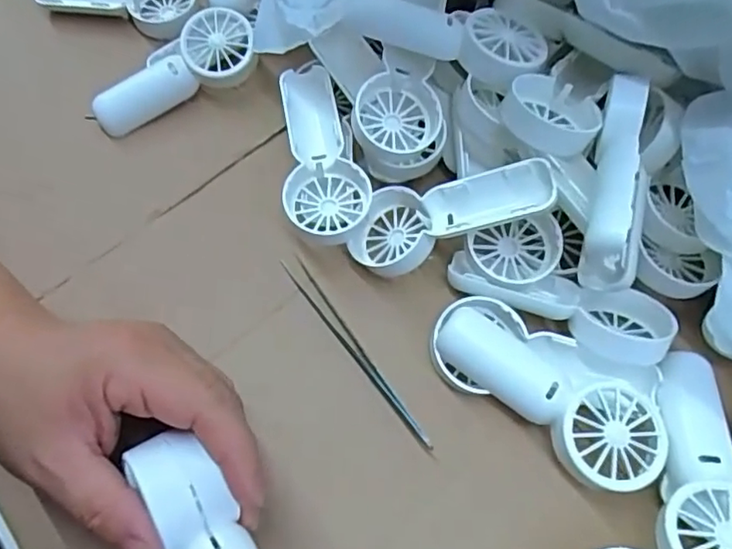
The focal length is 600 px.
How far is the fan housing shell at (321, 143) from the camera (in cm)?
35.1
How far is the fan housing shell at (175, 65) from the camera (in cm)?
38.9
